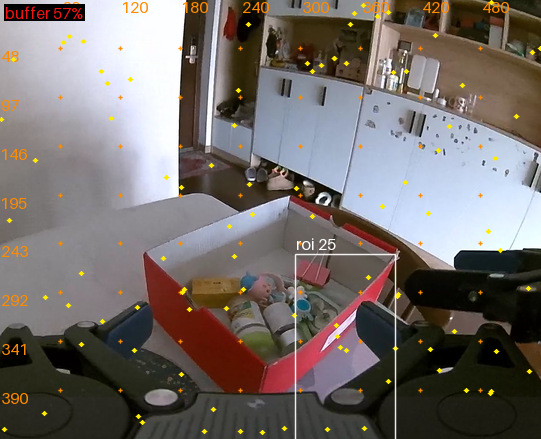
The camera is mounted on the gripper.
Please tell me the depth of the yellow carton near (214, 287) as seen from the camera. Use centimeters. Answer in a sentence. The image puts the yellow carton near (214, 287) at a depth of 42.0 centimetres.
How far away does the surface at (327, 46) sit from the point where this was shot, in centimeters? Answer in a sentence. The image puts the surface at (327, 46) at a depth of 228.4 centimetres.
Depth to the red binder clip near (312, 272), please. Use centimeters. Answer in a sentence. From where the picture was taken, the red binder clip near (312, 272) is about 47.7 centimetres away.
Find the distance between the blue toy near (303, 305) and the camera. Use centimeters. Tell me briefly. The blue toy near (303, 305) sits 40.9 centimetres from the camera.
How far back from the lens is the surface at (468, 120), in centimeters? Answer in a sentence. From where the picture was taken, the surface at (468, 120) is about 147.0 centimetres away.
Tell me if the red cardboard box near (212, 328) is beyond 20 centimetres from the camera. Yep
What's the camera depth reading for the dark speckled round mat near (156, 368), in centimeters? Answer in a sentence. Seen from the camera, the dark speckled round mat near (156, 368) lies at a depth of 32.9 centimetres.
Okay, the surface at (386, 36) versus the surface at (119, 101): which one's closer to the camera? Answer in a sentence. Of the surface at (386, 36) and the surface at (119, 101), nearest the camera position is the surface at (119, 101).
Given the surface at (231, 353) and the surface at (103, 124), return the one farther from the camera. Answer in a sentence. Comparing the surface at (231, 353) with the surface at (103, 124), the object at greater depth is the surface at (103, 124).
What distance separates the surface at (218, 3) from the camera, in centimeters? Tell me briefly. The surface at (218, 3) is at a depth of 246.6 centimetres.
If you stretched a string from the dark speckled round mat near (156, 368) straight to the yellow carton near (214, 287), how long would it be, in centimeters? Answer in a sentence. The straight-line distance between the dark speckled round mat near (156, 368) and the yellow carton near (214, 287) is 13.6 centimetres.
